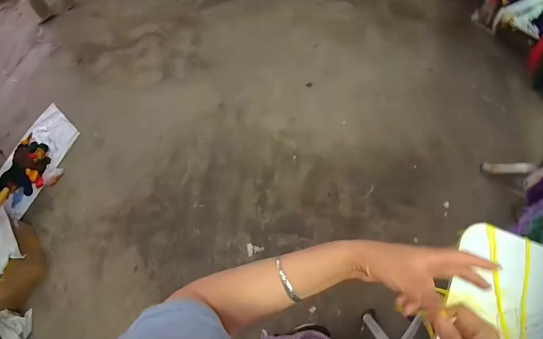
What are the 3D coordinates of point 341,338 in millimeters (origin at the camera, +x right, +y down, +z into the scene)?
(281, 711, 1261)

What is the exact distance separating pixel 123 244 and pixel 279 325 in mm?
925

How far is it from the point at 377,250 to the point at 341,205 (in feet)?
4.188

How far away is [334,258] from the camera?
366mm

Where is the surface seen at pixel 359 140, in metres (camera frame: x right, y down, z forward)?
(0.474, -0.165, 1.776)

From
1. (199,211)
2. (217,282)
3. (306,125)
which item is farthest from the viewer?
(306,125)

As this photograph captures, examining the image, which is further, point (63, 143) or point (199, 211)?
point (63, 143)

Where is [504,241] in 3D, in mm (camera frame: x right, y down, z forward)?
(420, 123, 492)

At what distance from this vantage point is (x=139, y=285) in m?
1.506

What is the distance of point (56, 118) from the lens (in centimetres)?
206.5

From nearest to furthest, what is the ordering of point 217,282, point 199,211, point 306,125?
point 217,282
point 199,211
point 306,125

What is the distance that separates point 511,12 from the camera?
1.327 meters

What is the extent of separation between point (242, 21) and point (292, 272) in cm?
223.4

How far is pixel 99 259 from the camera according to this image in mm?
1553

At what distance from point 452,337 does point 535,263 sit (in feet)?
1.129

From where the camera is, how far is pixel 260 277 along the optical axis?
0.370 meters

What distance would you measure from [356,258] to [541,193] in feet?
3.290

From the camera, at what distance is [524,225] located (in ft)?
2.970

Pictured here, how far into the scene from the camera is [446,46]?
2.144m

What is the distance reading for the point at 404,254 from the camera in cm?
34.3

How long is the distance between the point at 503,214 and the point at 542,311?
1.272 metres
